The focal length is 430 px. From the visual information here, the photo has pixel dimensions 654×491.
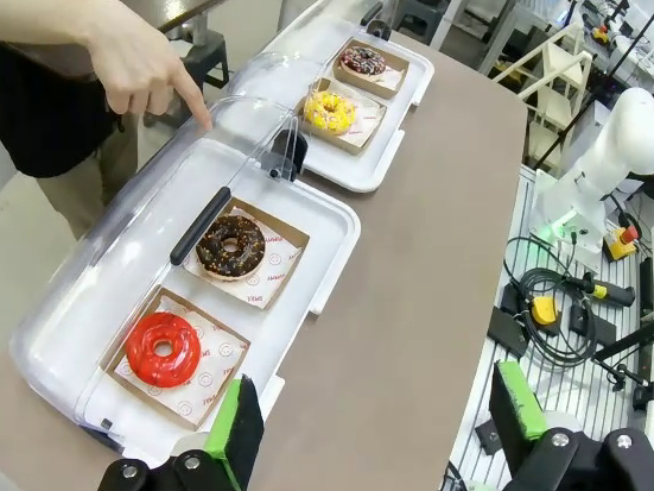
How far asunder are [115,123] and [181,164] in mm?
481

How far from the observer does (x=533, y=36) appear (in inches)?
88.86

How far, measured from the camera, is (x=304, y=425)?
0.506 m

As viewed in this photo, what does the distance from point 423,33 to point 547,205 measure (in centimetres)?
166.3

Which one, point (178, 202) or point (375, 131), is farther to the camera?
point (375, 131)

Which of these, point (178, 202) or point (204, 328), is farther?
point (204, 328)

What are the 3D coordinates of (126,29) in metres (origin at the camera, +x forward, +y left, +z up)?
(0.343, 0.191, 0.205)

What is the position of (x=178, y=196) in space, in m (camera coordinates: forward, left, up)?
(0.471, 0.169, 0.056)

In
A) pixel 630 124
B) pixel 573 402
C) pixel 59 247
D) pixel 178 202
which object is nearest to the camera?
pixel 178 202

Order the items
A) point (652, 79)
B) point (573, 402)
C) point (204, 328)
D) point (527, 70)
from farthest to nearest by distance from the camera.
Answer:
point (527, 70)
point (652, 79)
point (573, 402)
point (204, 328)

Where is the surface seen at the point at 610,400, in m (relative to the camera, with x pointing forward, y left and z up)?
(0.776, -0.636, -0.346)

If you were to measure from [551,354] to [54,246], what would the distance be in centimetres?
163.5

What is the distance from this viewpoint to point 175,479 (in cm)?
9.1

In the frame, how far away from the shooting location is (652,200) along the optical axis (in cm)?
245.9

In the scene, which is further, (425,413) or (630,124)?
(630,124)

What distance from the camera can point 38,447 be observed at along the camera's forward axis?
1.327ft

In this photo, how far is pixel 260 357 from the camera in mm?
531

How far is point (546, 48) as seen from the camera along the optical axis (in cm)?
172.5

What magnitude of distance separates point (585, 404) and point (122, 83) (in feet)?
3.211

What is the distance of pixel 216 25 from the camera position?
85.27 inches

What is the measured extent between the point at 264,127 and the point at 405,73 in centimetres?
48.5

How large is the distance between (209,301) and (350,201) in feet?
0.908

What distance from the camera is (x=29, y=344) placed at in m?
0.387
